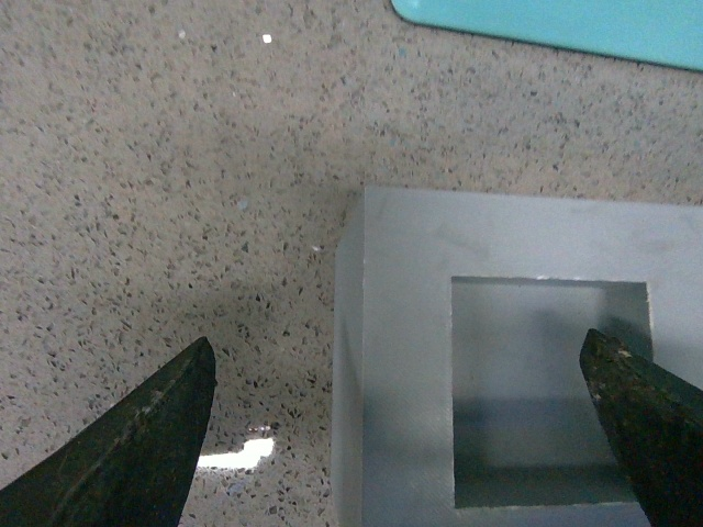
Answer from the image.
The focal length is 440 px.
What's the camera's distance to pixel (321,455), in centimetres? 16.4 centimetres
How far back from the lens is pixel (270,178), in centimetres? 17.7 centimetres
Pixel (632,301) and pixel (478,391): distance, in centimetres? 4.4 centimetres
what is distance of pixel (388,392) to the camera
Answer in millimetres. 91 millimetres
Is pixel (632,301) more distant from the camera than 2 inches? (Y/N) Y
